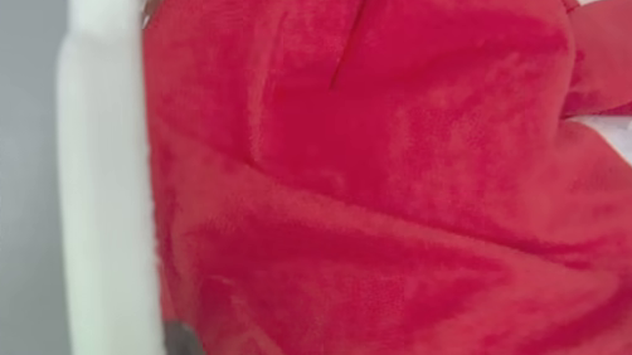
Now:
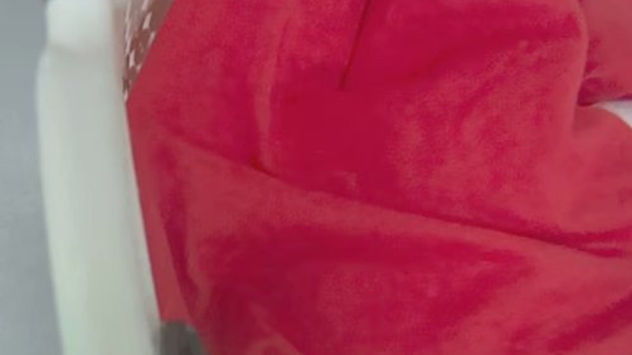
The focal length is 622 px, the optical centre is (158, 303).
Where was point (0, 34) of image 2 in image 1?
out of view
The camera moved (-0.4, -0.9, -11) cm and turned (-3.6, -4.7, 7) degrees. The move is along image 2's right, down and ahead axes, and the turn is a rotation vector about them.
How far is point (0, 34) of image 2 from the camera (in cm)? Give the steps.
Match in image 1: out of view, so can't triangulate
Depth ≈ 42.0 cm
